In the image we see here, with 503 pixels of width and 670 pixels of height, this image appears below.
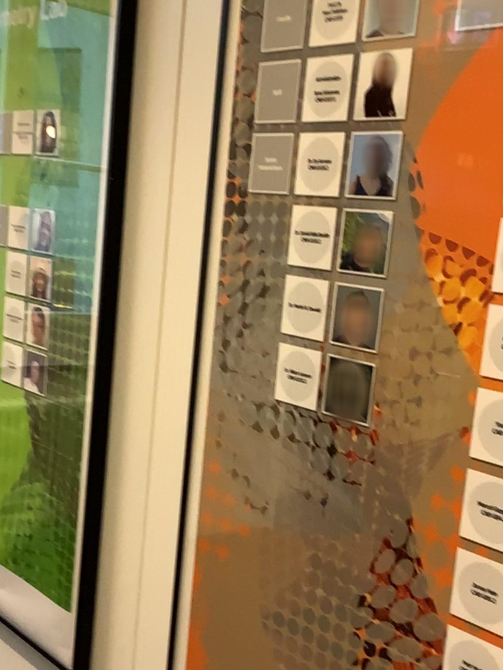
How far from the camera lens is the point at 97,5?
4.88ft

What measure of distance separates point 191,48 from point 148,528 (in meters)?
0.74

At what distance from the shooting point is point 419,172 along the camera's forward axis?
101 cm

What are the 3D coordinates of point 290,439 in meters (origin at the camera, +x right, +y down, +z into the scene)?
(0.05, 0.13, 1.17)

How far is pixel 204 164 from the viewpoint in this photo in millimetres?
1329

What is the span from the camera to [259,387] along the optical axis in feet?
3.97

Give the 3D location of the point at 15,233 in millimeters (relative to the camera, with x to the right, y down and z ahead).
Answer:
(-439, -190, 1697)

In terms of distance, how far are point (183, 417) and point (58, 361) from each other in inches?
13.8

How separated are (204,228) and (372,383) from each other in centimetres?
39

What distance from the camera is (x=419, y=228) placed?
1010 mm

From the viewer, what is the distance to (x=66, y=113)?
1.58 meters

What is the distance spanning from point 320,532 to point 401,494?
5.6 inches

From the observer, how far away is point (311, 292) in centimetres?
113

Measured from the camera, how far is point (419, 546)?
3.36ft

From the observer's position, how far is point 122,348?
148 cm

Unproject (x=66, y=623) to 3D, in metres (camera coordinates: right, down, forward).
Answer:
(-0.33, 0.51, 1.61)

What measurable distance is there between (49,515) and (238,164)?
0.77 meters
